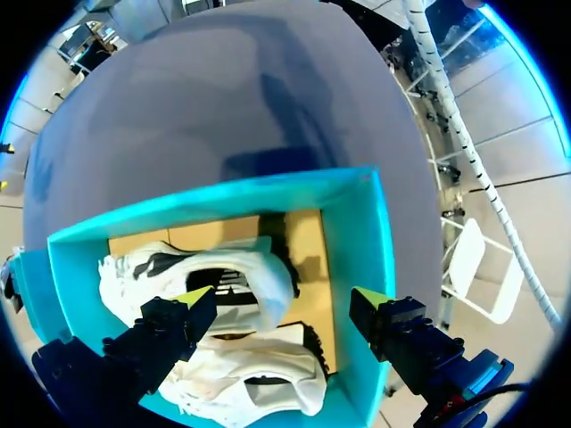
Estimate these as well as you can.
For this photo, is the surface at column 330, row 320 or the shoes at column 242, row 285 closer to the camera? The shoes at column 242, row 285
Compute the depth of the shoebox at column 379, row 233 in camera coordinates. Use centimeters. 11.0 centimeters
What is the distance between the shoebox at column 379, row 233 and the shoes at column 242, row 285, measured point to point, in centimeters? 15.0 centimeters
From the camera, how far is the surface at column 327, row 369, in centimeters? 23.0 centimeters
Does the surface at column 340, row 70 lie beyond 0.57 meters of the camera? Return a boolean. False
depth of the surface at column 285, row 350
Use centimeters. 18.0 centimeters
